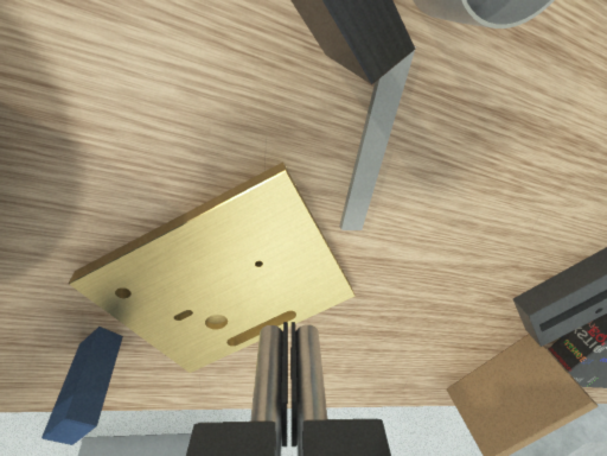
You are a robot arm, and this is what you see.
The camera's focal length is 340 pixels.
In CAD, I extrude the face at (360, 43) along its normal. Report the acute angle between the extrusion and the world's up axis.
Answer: approximately 0 deg
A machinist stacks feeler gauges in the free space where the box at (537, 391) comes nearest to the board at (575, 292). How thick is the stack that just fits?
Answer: approximately 0.8 centimetres
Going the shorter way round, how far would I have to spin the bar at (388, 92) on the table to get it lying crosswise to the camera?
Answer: approximately 81 deg
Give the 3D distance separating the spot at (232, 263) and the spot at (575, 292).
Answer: approximately 26.6 centimetres
